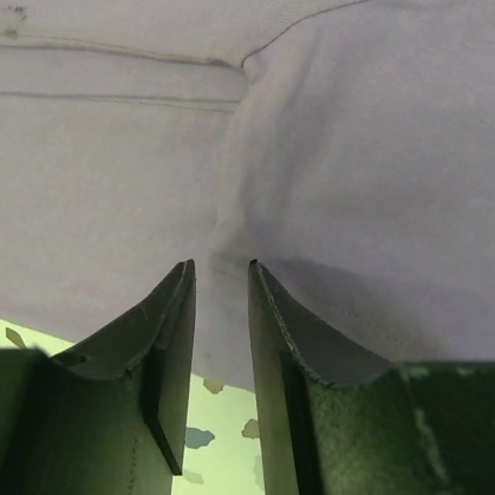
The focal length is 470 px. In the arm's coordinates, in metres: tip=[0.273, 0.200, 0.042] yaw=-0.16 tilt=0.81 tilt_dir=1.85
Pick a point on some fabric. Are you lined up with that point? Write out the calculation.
Fabric: pixel (45, 147)
Spot straight below the gripper: (251, 256)
Gap right in the picture ≈ -0.099 m
Gap up in the picture ≈ 0.041 m
Picture right, in the arm's axes = (cos(yaw), sin(yaw)) = (cos(-0.16), sin(-0.16)) = (0.987, -0.159)
Picture up, in the arm's axes = (-sin(yaw), cos(yaw)) = (0.159, 0.987)
Move = gap right · picture right + gap up · picture up = -0.099 · (0.987, -0.159) + 0.041 · (0.159, 0.987) = (-0.091, 0.056) m
New position = tip + move = (0.273, 0.200) + (-0.091, 0.056) = (0.182, 0.256) m
Length of the move = √((-0.091)² + 0.056²) = 0.107 m
Lined up (within 0.02 m)? 0.107 ≥ 0.02, so no
